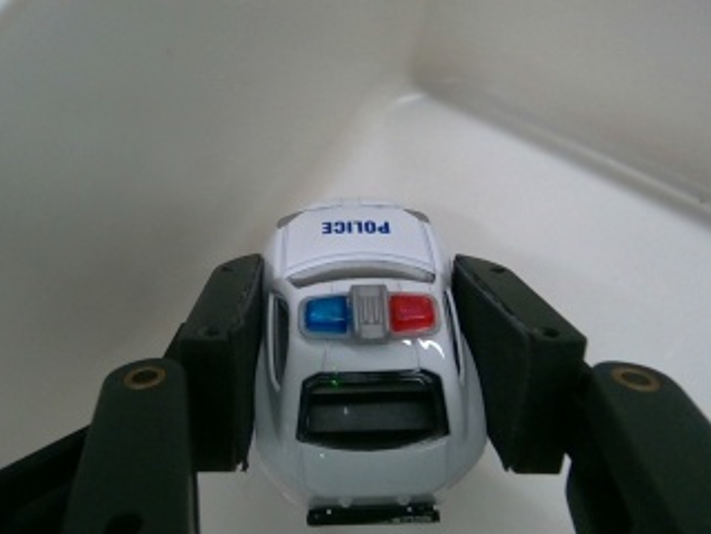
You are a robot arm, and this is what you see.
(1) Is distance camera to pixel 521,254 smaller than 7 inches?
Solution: yes
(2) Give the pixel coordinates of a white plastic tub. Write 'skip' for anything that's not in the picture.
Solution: 101,167
